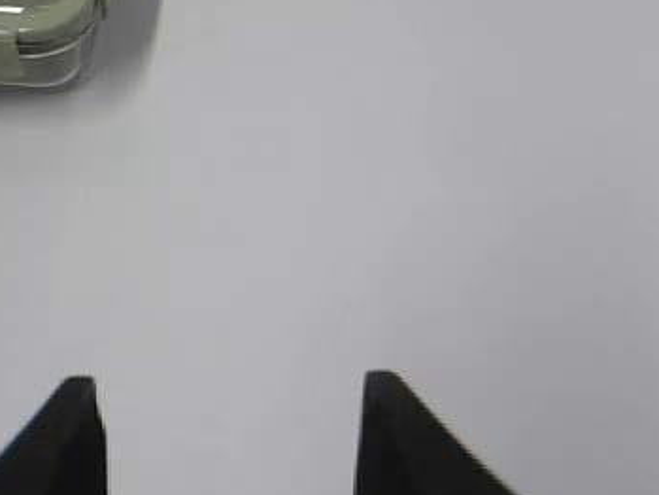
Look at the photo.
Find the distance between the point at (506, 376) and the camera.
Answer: Its depth is about 13.9 inches.
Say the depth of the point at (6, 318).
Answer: Approximately 13.7 inches.
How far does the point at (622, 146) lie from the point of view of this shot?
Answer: That's 16.2 inches.
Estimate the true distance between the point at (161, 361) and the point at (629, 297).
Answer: It comes to 7.2 inches.
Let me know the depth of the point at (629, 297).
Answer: It's 14.8 inches away.
